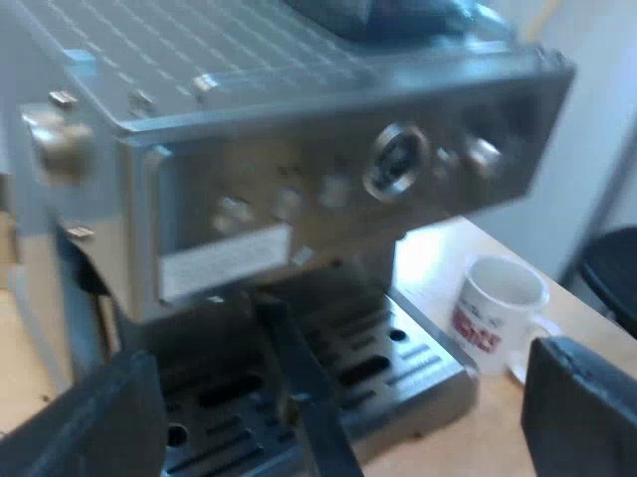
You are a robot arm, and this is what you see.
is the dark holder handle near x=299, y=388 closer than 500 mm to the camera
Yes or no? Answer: Yes
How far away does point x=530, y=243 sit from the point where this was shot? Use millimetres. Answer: Around 1527 mm.
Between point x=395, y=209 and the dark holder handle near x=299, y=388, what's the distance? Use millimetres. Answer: Approximately 118 mm.
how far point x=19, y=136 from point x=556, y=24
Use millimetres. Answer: I'd say 1226 mm.
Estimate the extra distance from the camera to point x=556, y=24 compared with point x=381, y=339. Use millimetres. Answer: Point x=556, y=24 is 749 mm farther back.
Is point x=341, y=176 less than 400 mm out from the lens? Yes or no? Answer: Yes
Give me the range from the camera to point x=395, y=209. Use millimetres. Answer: About 349 mm from the camera.
